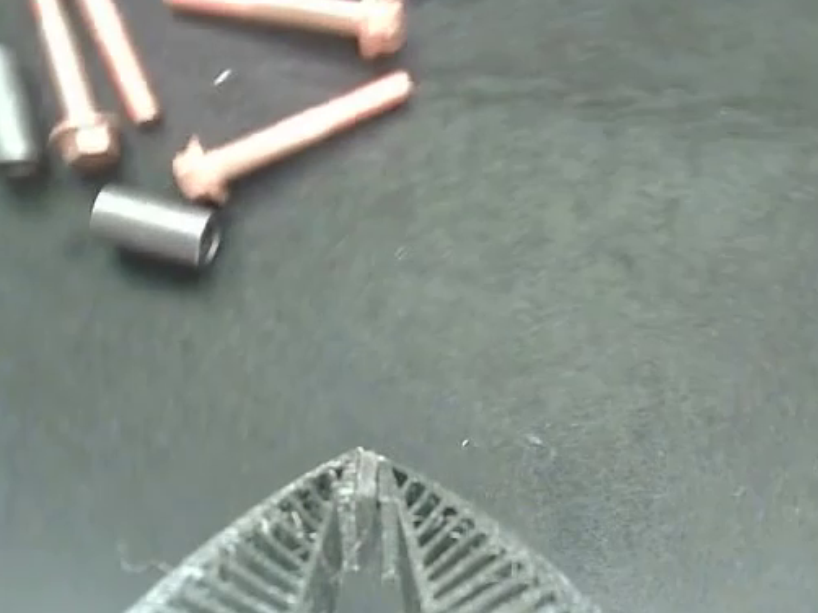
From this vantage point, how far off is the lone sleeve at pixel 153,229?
About 22.4 centimetres.
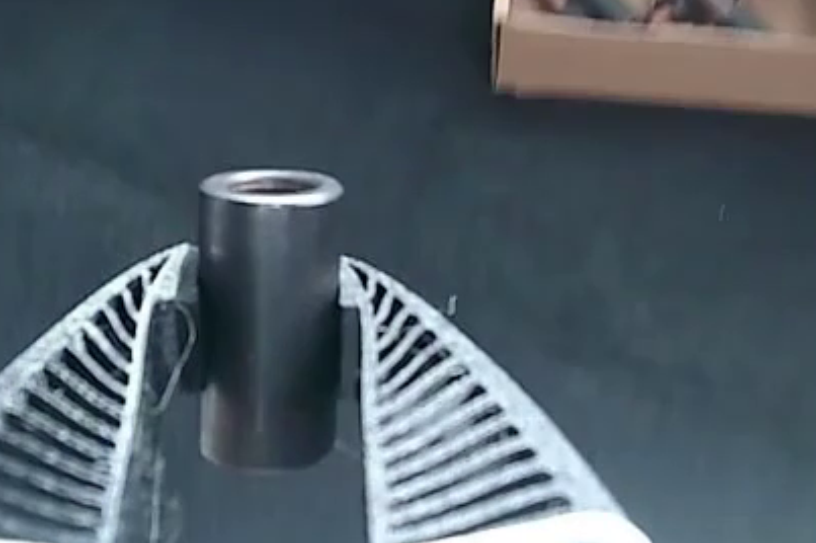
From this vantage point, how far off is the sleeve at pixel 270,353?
About 12.0 centimetres.
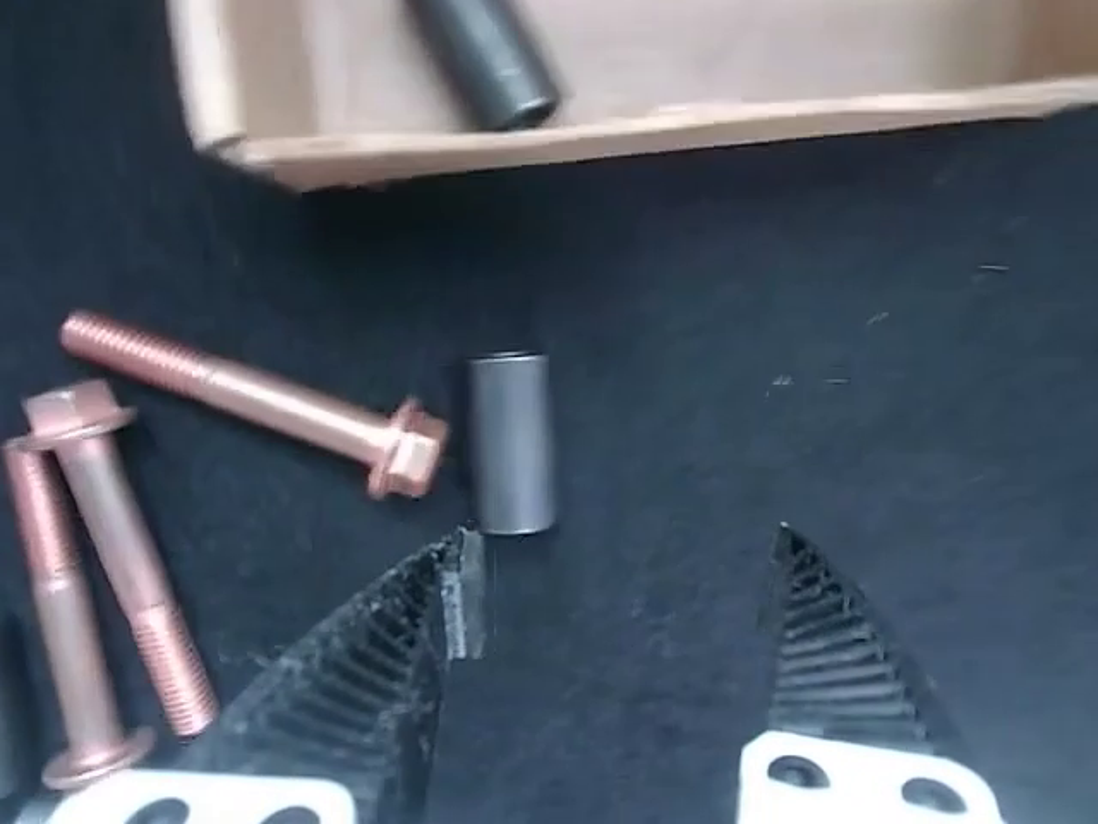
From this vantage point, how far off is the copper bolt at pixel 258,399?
About 15.2 centimetres.
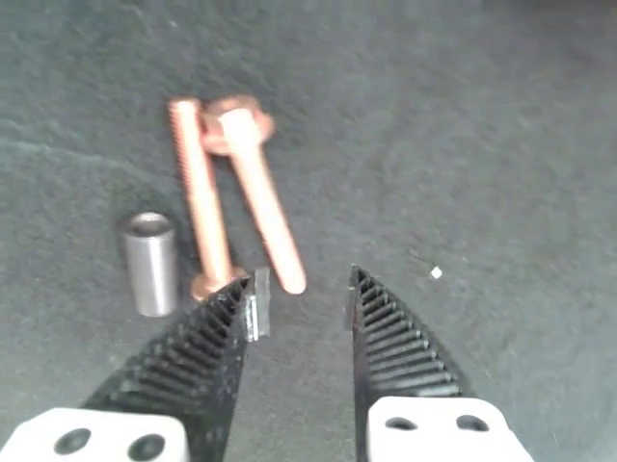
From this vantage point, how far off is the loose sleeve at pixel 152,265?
About 15.4 centimetres.
